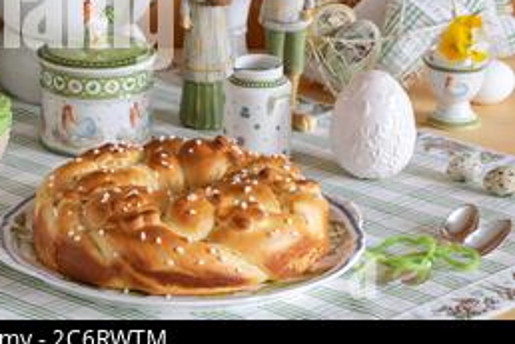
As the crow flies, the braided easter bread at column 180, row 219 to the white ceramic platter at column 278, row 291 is 0.3 ft.
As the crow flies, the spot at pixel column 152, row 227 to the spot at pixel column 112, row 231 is 0.1 ft.
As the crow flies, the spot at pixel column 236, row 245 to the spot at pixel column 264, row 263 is 0.1 ft.
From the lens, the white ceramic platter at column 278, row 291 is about 6.7 ft away.
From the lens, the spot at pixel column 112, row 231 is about 6.7 ft away.
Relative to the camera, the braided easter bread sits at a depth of 6.8 ft.
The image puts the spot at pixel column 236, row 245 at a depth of 6.7 ft.
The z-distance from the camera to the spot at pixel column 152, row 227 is 6.7 ft.
